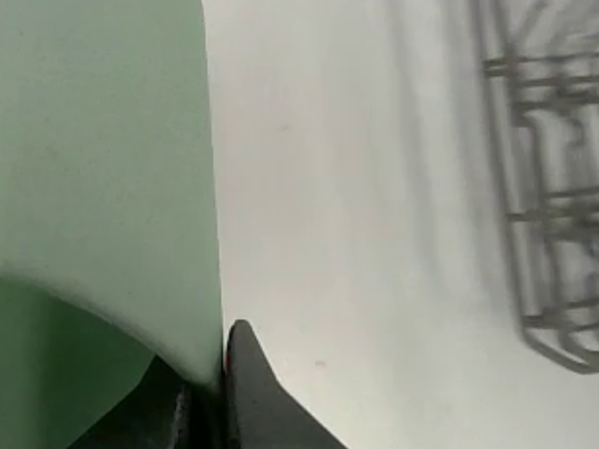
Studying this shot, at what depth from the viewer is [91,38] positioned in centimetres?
13.7

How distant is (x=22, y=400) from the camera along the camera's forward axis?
0.15 metres

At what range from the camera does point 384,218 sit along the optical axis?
0.47 meters

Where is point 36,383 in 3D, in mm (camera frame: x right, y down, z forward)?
(-56, 34, 158)

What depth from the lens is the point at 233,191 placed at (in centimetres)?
43.9

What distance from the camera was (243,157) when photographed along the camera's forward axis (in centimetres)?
44.2

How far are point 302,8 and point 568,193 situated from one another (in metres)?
0.20

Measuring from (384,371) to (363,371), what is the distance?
0.54 inches

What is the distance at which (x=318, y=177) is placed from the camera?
455 millimetres

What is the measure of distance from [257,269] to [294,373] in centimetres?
6.3

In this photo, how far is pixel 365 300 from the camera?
1.502 feet

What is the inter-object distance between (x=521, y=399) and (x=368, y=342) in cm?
10.7

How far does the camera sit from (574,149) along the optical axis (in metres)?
0.51

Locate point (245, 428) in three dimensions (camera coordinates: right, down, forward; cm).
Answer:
(-0.7, 2.5, 9.2)

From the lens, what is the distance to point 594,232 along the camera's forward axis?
50.5 centimetres

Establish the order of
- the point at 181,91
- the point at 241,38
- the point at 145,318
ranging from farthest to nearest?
the point at 241,38 → the point at 181,91 → the point at 145,318

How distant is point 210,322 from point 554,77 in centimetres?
44.0

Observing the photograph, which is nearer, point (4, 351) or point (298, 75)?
point (4, 351)

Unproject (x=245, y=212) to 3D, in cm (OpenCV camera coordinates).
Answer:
(-3.1, -0.7, 44.0)

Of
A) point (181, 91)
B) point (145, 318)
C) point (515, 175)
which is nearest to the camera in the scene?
point (145, 318)

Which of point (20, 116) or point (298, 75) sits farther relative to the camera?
point (298, 75)

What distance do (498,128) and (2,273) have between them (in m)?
0.44
